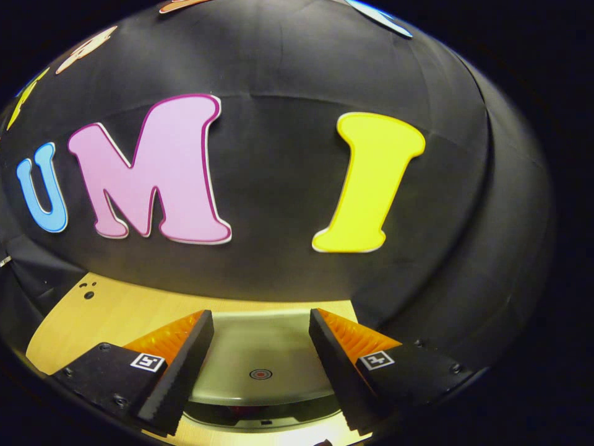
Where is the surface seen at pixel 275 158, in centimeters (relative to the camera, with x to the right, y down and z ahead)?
(-2.9, -11.1, 28.6)

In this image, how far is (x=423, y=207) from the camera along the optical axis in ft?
1.208

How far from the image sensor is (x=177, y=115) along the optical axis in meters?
0.216

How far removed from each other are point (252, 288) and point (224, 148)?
39.8 cm

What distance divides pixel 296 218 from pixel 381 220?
0.561ft

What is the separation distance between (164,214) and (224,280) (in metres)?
0.252

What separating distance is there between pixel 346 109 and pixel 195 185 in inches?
10.84

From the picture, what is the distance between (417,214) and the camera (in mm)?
378

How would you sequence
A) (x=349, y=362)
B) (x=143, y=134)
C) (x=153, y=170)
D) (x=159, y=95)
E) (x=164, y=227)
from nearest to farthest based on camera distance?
(x=349, y=362) < (x=159, y=95) < (x=143, y=134) < (x=153, y=170) < (x=164, y=227)

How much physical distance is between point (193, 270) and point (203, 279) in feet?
0.160

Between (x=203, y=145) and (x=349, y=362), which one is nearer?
(x=349, y=362)

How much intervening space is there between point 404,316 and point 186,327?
725 mm

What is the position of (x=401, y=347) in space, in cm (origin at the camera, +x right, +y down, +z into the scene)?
(5.8, 6.8, 7.2)

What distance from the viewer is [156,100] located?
19.1 cm

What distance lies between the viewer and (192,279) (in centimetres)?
46.0

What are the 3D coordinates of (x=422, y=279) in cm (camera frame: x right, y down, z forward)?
(41.0, 18.9, 51.8)

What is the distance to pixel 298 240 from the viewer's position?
390mm

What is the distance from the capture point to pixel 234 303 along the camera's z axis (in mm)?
571

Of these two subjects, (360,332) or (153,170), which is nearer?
(360,332)

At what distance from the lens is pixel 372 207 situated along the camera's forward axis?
13.85 inches

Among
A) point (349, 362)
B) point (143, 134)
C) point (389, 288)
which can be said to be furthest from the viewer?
point (389, 288)

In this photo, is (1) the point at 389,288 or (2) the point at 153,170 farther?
(1) the point at 389,288

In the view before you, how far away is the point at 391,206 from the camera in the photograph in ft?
1.172
